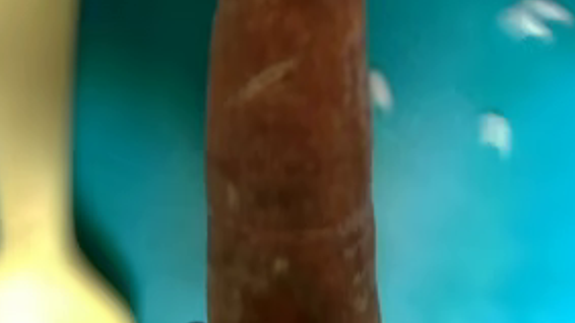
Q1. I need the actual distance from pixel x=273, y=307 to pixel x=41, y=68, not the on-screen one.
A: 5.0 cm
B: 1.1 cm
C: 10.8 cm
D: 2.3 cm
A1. A

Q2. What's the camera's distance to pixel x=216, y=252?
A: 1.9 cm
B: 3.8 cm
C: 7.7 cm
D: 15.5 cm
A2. C

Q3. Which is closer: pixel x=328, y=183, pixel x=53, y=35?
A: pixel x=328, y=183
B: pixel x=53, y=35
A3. A

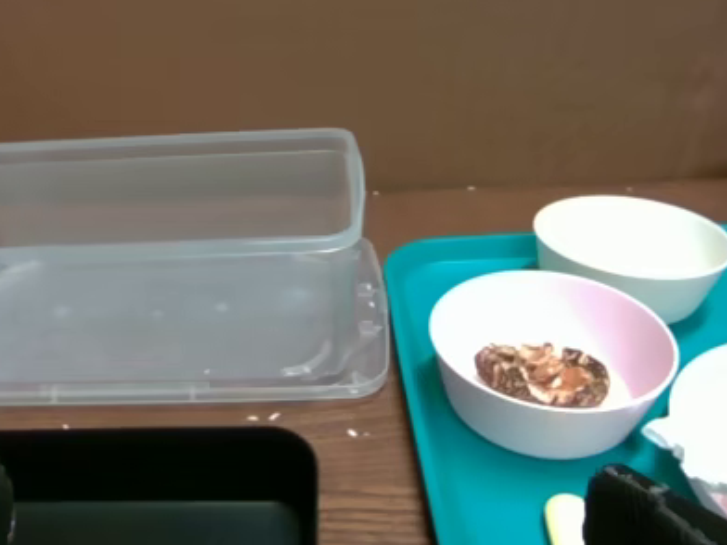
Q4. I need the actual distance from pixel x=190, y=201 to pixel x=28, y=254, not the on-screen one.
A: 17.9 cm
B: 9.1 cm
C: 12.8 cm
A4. A

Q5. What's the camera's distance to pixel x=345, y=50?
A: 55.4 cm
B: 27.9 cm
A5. A

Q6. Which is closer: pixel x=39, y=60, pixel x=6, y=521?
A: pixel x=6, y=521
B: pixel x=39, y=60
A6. A

